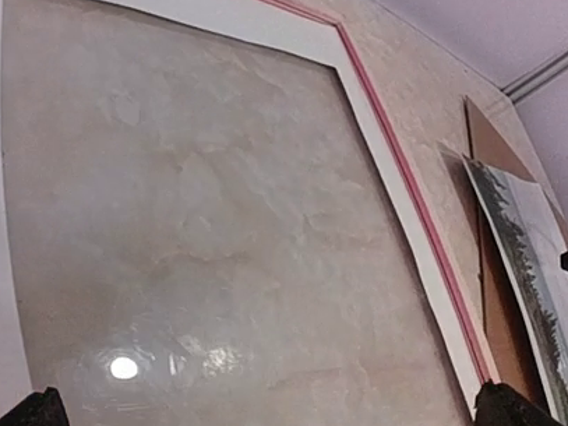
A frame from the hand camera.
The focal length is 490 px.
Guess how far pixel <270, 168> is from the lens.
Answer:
Its depth is about 27.9 cm.
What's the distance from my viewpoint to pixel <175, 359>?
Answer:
The camera is 18.8 cm from pixel <175, 359>.
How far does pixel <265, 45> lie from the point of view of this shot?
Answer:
Looks like 33.3 cm.
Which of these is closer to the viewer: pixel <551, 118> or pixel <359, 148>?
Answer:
Pixel <359, 148> is nearer the lens.
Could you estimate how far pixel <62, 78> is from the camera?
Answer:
Somewhere near 20.7 cm.
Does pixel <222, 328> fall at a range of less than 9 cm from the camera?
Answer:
no
